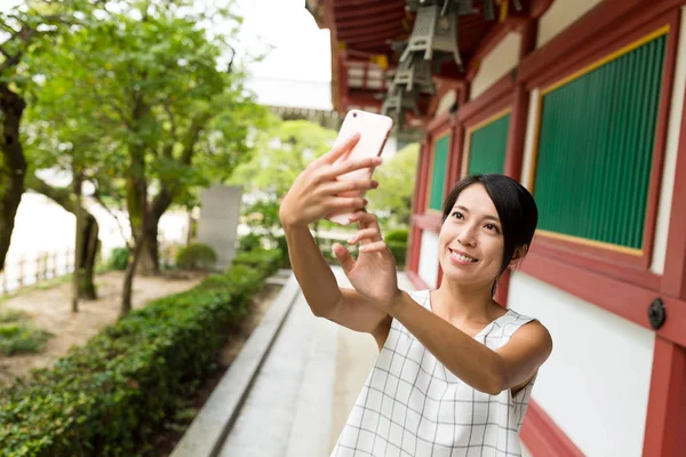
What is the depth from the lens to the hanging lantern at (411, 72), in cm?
377.9
